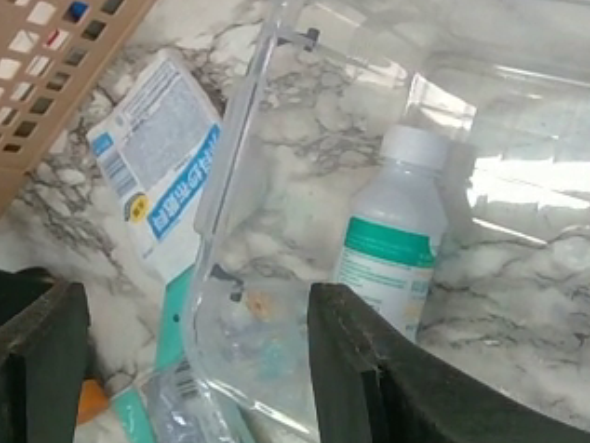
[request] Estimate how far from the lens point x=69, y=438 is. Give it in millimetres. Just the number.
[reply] 129
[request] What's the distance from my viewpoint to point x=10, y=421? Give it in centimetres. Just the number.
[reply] 9.1
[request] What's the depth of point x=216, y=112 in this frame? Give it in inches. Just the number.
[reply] 15.9
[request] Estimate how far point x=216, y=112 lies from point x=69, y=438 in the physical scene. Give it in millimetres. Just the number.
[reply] 293
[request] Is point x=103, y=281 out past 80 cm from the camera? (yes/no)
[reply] No
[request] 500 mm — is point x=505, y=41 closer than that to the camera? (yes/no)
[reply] Yes
